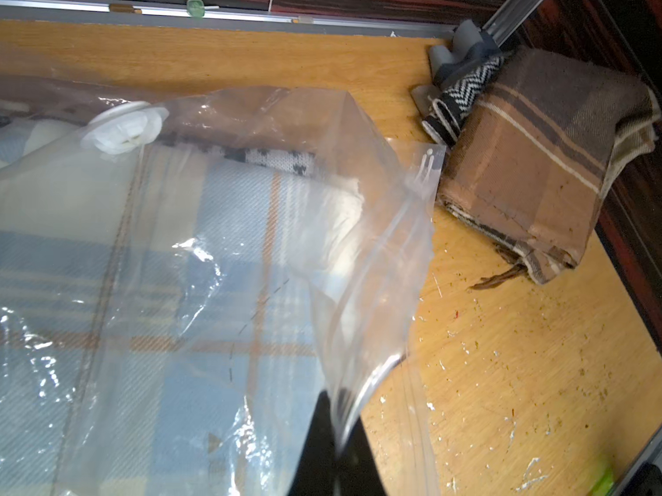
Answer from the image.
Edge to edge, how wide is the brown striped cloth in centimeters? A rough figure will do.

about 22 cm

What is the distance between the camera and the brown striped cloth in centimeters? A rough figure will do.

about 39 cm

